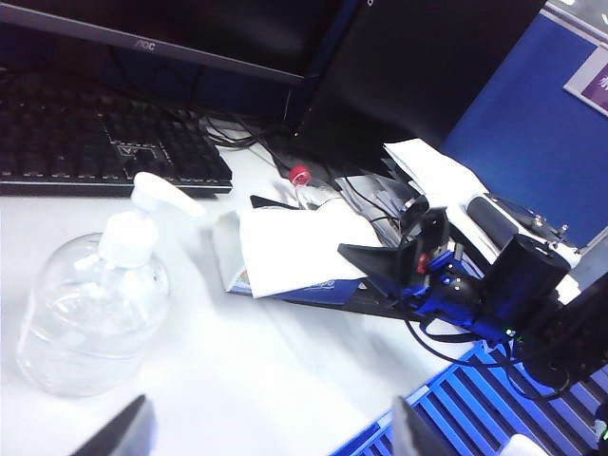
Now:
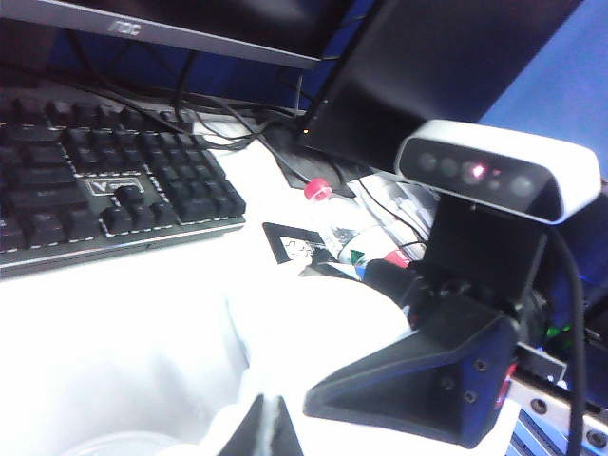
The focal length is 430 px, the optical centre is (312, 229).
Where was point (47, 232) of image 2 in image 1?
[88, 167]
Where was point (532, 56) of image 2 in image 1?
[492, 72]
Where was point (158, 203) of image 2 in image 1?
[164, 163]
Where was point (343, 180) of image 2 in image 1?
[331, 177]
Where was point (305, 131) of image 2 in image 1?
[295, 134]
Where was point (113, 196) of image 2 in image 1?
[134, 156]
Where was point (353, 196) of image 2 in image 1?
[340, 189]
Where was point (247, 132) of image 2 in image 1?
[249, 135]
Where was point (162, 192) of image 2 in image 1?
[170, 159]
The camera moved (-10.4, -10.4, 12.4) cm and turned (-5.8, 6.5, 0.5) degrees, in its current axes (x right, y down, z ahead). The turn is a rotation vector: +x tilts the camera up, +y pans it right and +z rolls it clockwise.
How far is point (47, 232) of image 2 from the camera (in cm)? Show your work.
Same point in image 1: (88, 167)
Lens distortion: small
Corrected for the turn = (88, 167) rotated by (5.8, -6.5, -0.5) degrees = (15, 118)
Parallax in y = 118 - 232 = -114 px
Pixels from centre = 118 - 229 = -111 px
Depth = (focal length * move down - pixels from centre * move ahead) / parallax = (430 * (-10.4) - (-111) * 12.4) / (-114) = (-4472 - (-1376.4)) / (-114) = -3095.6 / (-114) = 27.2 cm
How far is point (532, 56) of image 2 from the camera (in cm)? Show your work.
Same point in image 1: (492, 72)
Lens distortion: small
Corrected for the turn = (492, 72) rotated by (5.8, -6.5, -0.5) degrees = (442, 27)
Parallax in x = 442 - 532 = -90 px
Pixels from centre = 442 - 312 = 130 px
Depth = (focal length * move right - pixels from centre * move ahead) / parallax = (430 * (-10.4) - 130 * 12.4) / (-90) = (-4472 - 1612) / (-90) = -6084 / (-90) = 67.6 cm
